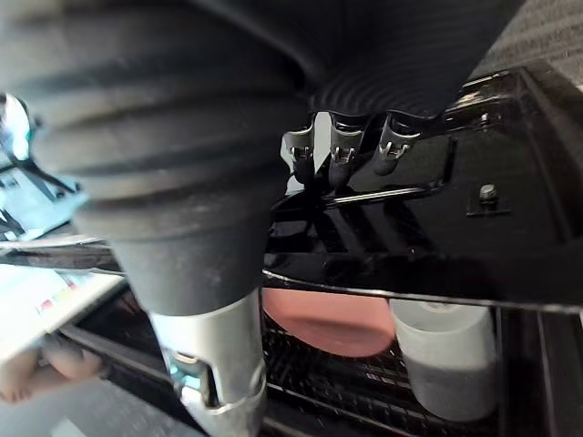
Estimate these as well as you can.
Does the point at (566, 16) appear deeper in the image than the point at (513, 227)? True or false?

true

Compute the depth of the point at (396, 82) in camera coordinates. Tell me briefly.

Close to 2.7 inches.

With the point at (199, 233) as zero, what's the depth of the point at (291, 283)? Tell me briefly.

By about 2.2 inches.

